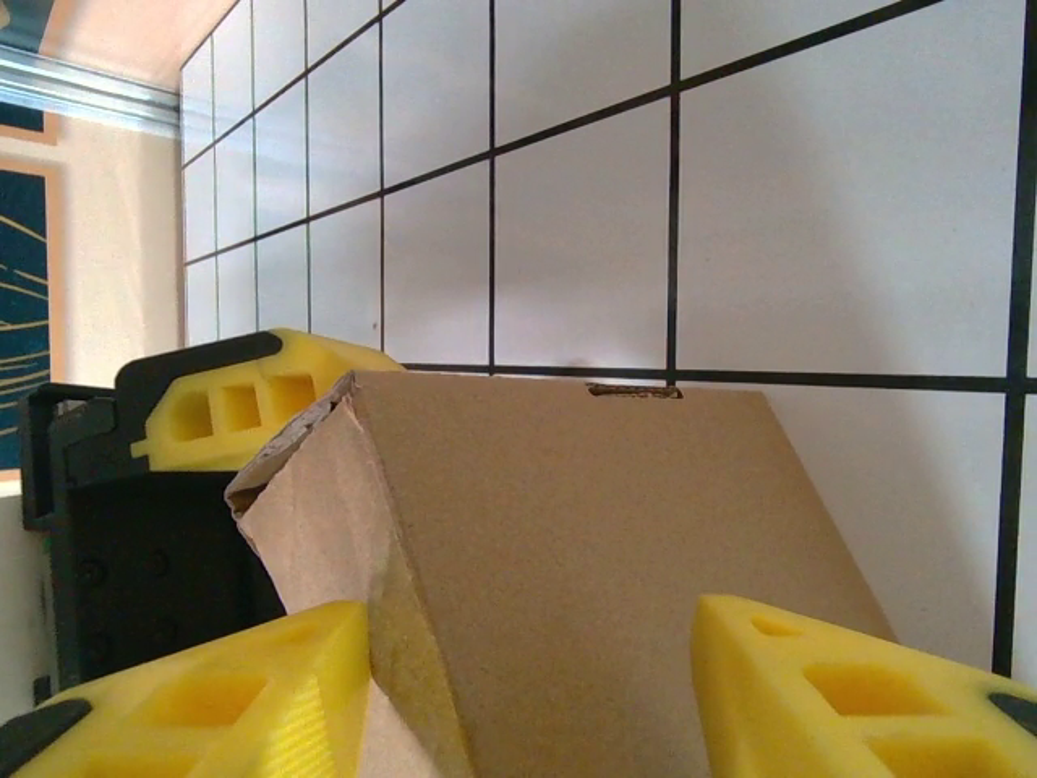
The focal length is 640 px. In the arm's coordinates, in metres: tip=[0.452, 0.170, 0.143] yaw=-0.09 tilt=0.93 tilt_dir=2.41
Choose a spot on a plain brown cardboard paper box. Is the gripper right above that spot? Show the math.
Plain brown cardboard paper box: pixel (530, 534)
Going straight down, the gripper lands at: (543, 628)
Error right in the image ≈ -0.004 m
Error up in the image ≈ 0.014 m
Image right, in the arm's axes = (cos(yaw), sin(yaw)) = (cos(-0.09), sin(-0.09)) = (0.996, -0.090)
Image up, in the arm's axes = (-sin(yaw), cos(yaw)) = (0.090, 0.996)
Move = error right * image right + error up * image up = -0.004 * (0.996, -0.090) + 0.014 * (0.090, 0.996) = (-0.003, 0.014) m
New position = tip + move = (0.452, 0.170) + (-0.003, 0.014) = (0.449, 0.184) m
Length of the move = sqrt((-0.003)^2 + 0.014^2) = 0.014 m
Lined up (within 0.02 m)? 0.014 < 0.02, so yes
